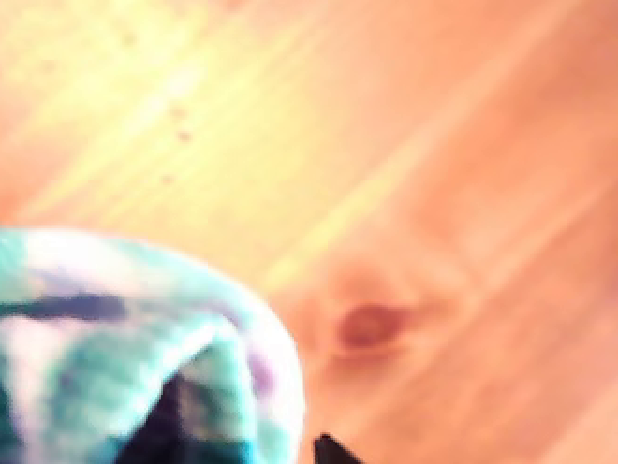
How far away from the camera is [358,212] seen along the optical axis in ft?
0.636

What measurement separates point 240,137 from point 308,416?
67mm

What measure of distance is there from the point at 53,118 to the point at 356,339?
0.085 m

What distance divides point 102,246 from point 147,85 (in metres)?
0.035

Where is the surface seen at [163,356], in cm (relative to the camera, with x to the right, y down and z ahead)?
(-2.1, 1.8, 12.1)

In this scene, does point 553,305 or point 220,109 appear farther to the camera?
point 553,305

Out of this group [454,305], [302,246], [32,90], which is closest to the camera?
[32,90]

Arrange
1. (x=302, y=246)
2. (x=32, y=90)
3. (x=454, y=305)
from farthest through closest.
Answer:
(x=454, y=305) > (x=302, y=246) > (x=32, y=90)

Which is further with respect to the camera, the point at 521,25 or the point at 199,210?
the point at 521,25

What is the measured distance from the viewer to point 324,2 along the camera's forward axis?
0.183 metres

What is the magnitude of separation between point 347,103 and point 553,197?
0.062 meters

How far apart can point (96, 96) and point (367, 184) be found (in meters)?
0.064

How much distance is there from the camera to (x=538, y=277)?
219 mm

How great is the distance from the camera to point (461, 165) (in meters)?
0.204

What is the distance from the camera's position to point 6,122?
15.7 cm

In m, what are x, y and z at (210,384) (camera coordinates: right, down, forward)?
(-0.015, 0.023, 0.126)

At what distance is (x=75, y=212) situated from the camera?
0.165m

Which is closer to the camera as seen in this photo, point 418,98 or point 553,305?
point 418,98

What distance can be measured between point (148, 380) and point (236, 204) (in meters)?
0.068

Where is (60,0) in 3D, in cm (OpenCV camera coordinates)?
(-4.7, -4.4, 15.9)

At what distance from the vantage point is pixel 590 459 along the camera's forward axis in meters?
0.236

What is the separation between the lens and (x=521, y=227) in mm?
214

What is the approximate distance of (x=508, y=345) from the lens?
21.8cm
